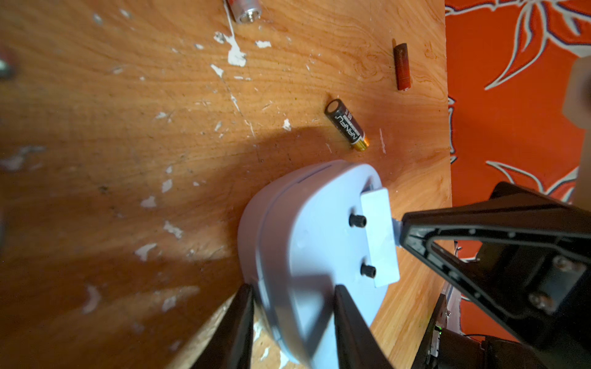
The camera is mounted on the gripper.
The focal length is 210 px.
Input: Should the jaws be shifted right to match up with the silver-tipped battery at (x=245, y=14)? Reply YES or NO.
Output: NO.
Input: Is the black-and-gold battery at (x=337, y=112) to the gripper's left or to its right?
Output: Right.
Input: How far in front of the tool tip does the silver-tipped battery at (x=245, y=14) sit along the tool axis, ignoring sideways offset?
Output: Approximately 5.8 centimetres.
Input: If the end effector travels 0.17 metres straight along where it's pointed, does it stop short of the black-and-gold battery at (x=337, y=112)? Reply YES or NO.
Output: NO.
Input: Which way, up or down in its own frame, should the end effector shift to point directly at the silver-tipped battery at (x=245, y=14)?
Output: Up.
